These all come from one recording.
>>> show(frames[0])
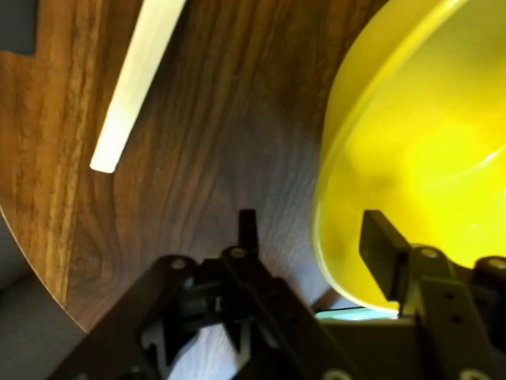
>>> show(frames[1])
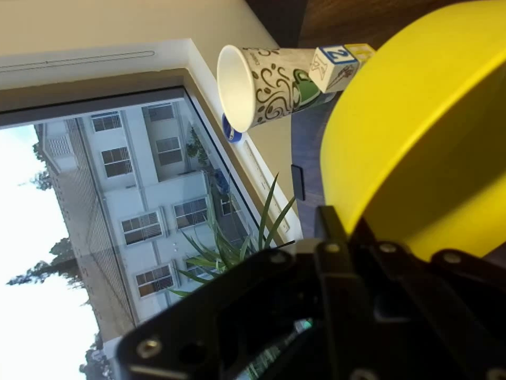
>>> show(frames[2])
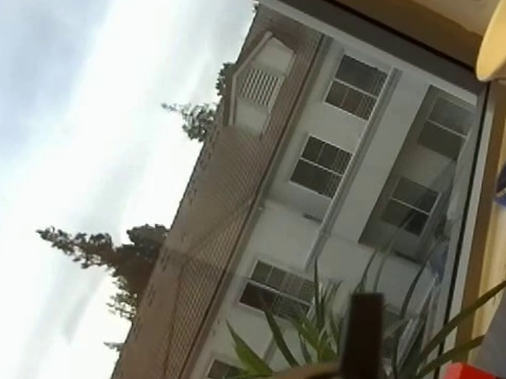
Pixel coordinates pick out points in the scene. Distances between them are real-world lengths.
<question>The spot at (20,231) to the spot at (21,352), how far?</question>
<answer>It comes to 17.9 cm.</answer>
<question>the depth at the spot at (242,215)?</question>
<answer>Its depth is about 136.2 cm.</answer>
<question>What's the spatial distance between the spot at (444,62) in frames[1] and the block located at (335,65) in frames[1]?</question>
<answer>I'd say 22.6 cm.</answer>
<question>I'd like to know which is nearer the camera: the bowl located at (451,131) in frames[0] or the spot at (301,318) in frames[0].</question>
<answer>The spot at (301,318) in frames[0] is closer to the camera.</answer>
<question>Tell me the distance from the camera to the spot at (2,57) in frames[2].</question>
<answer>Approximately 131.1 cm.</answer>
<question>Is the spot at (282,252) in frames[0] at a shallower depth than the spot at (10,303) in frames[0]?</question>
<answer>yes</answer>
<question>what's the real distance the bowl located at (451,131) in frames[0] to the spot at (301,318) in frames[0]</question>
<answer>Around 16.0 cm, point to point.</answer>
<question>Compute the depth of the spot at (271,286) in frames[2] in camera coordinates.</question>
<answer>The spot at (271,286) in frames[2] sits about 132.4 cm away.</answer>
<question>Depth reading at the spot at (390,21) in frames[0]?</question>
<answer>The spot at (390,21) in frames[0] sits about 12.0 cm away.</answer>
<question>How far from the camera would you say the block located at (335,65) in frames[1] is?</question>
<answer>Roughly 33.4 cm from the viewpoint.</answer>
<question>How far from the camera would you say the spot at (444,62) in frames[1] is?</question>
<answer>It's 11.9 cm away.</answer>
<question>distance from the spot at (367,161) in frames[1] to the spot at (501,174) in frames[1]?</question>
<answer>Approximately 13.0 cm.</answer>
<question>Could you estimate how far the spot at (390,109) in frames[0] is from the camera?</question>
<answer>18.6 cm.</answer>
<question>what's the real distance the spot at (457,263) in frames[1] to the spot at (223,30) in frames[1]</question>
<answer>141.8 cm or so.</answer>
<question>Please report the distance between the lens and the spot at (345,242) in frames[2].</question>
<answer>Its depth is about 139.2 cm.</answer>
